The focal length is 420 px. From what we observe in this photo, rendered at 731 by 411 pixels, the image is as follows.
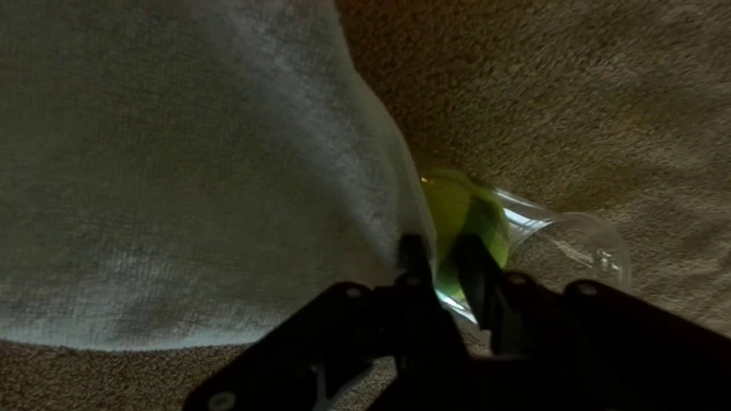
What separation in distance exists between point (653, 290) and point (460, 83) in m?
0.248

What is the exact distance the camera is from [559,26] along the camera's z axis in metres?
0.215

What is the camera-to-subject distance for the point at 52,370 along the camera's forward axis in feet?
0.690

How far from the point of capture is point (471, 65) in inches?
8.21

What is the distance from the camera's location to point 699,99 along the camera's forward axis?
0.859 feet

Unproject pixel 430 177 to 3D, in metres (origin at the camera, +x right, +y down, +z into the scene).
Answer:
(0.027, -0.014, 0.183)

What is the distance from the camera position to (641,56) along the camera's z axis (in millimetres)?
237

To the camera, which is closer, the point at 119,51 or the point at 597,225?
the point at 119,51

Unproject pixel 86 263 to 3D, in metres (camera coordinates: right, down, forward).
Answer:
(-0.120, 0.023, 0.178)

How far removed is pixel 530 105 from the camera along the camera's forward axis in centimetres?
22.9

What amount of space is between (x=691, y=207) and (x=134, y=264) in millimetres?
355

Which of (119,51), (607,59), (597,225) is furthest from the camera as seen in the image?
(597,225)

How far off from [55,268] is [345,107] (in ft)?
0.455

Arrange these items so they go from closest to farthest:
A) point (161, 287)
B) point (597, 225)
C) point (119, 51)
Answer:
point (119, 51) < point (161, 287) < point (597, 225)

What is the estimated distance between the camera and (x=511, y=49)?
212mm

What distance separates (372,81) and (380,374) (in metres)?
0.191

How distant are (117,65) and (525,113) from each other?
195 millimetres

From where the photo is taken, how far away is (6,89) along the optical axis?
0.503ft

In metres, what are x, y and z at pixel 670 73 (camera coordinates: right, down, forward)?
(0.178, -0.080, 0.248)

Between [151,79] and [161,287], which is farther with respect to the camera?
[161,287]

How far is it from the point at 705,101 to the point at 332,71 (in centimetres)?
25.0

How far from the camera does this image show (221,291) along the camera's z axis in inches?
7.77
